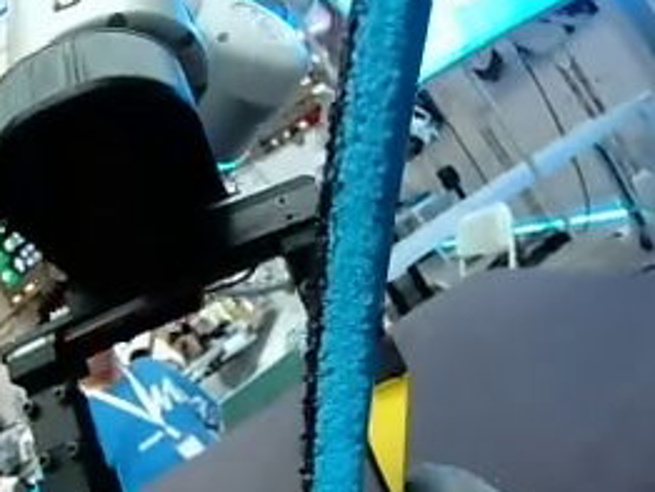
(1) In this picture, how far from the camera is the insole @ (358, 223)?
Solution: 5.2 cm
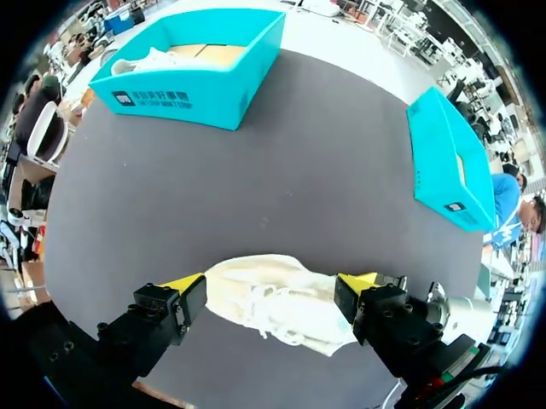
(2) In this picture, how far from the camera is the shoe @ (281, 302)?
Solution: 18.3 cm
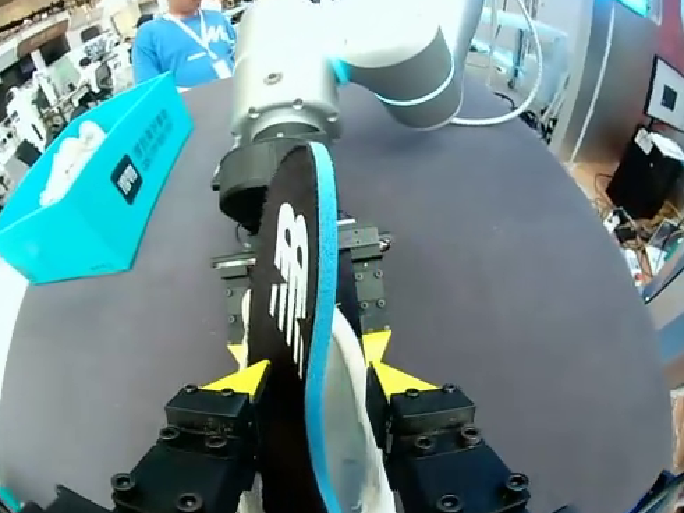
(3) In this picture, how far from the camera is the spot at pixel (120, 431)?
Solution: 19.4 cm
